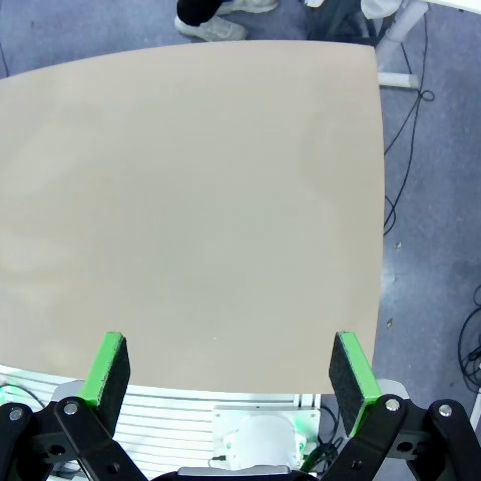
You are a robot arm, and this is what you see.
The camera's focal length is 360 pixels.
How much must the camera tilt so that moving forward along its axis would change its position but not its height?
83°
